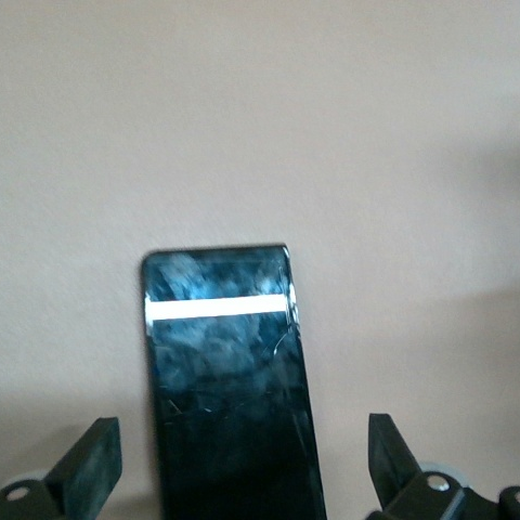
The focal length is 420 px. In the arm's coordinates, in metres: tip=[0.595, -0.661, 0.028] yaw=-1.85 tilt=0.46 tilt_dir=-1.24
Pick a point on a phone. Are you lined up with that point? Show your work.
Phone: pixel (226, 378)
Going straight down, the gripper lands at: (228, 412)
Offset right in the picture ≈ 0.000 m
Offset up in the picture ≈ 0.015 m
Picture right, in the arm's axes = (cos(yaw), sin(yaw)) = (cos(-1.85), sin(-1.85)) = (-0.276, -0.961)
Picture up, in the arm's axes = (-sin(yaw), cos(yaw)) = (0.961, -0.276)
Move = offset right × picture right + offset up × picture up = 0.000 × (-0.276, -0.961) + 0.015 × (0.961, -0.276) = (0.014, -0.004) m
New position = tip + move = (0.595, -0.661) + (0.014, -0.004) = (0.609, -0.665) m
Distance to move = √(0.014² + (-0.004)²) = 0.015 m
Lined up (within 0.02 m)? 0.015 < 0.02, so yes
